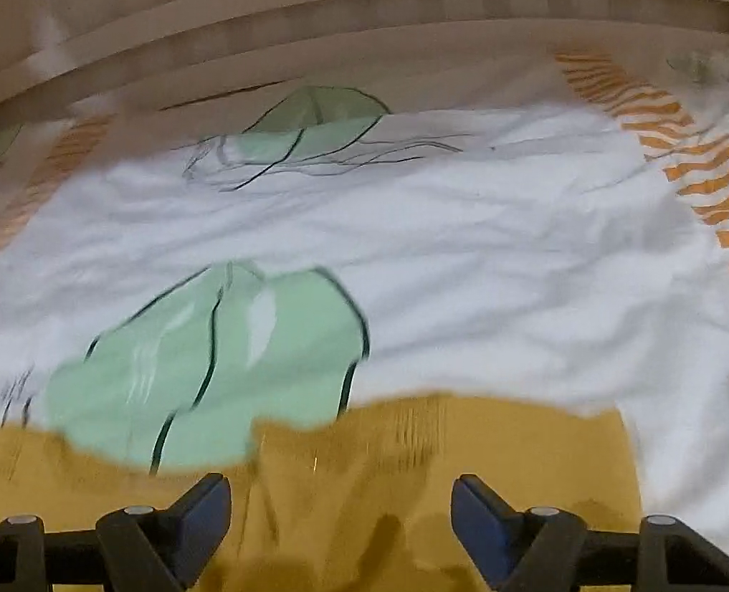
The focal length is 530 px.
Prompt: Which is closest to the camera between the wooden slatted bed rail seen at (337, 0) and point (94, 494)?
Response: When the wooden slatted bed rail seen at (337, 0) and point (94, 494) are compared by distance to the camera, the closer is point (94, 494).

Prompt: Say the depth of point (535, 436). (Unit: centimeters)
Response: Point (535, 436) sits 20.9 centimeters from the camera.

Prompt: How far back from the lens is point (474, 8) in centimeters?
Response: In this image, the depth of point (474, 8) is roughly 84.4 centimeters.

Prompt: From where this photo was taken, how far away is point (377, 61) in centimeters?
Response: The depth of point (377, 61) is 83.2 centimeters.

Prompt: point (659, 585) or point (600, 502) nearer to camera
Response: Checking point (659, 585) against point (600, 502), the one with less depth is point (659, 585).

Prompt: Say the depth of point (296, 538). (Unit: centimeters)
Response: From the look of it, point (296, 538) is 19.4 centimeters from the camera.

Prompt: How much distance lies between point (600, 502) and the wooden slatted bed rail seen at (337, 0), point to point in centimeters?
Response: The direct distance between point (600, 502) and the wooden slatted bed rail seen at (337, 0) works out to 91.9 centimeters.

